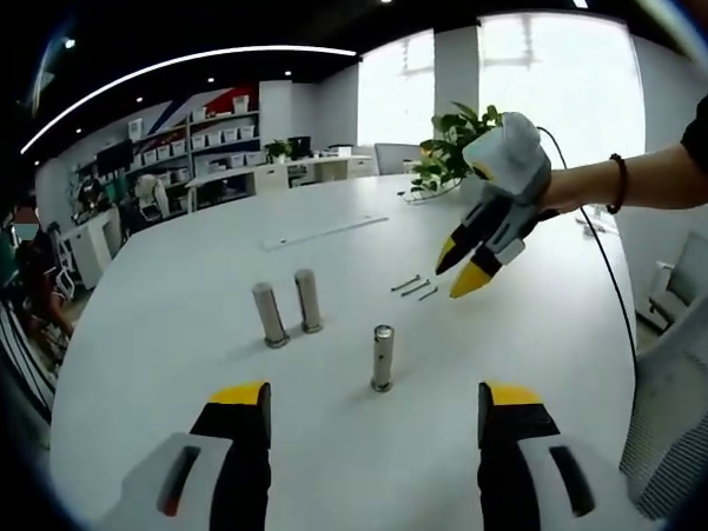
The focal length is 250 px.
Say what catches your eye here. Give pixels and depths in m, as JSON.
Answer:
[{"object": "lone pin", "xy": [381, 357], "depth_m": 0.169}]

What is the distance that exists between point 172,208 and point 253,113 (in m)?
2.461

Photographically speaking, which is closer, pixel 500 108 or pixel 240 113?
pixel 500 108

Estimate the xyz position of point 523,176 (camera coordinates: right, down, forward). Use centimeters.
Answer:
(15.0, -8.3, 17.6)

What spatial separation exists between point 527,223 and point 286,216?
22.18 inches

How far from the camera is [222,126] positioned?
155.28 inches

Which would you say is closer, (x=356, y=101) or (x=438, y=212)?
(x=438, y=212)

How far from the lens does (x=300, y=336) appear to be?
0.248m

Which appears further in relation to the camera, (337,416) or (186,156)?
(186,156)

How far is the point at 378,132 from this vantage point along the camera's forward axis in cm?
362.4

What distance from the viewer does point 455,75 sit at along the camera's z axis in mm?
2065

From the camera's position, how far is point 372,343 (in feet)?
0.775

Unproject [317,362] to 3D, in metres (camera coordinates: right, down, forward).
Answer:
(-0.034, 0.088, 0.216)

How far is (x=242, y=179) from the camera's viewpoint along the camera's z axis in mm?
3900

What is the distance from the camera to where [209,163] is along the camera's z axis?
402.0 cm

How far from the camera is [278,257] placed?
16.36 inches

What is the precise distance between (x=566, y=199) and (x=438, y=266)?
0.171 m

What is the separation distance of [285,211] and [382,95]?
12.151ft
